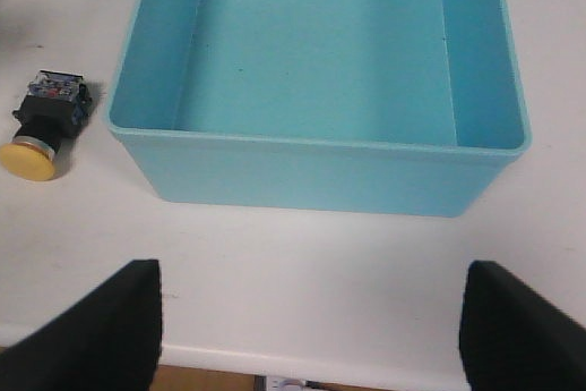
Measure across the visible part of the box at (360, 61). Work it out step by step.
Actual span ≈ 23.8 cm
Endpoints: (122, 61), (515, 61)
Span in pixels = 515 − 122 = 393 px
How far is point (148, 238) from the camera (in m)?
0.385
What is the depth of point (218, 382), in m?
1.100
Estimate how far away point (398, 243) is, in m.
0.392
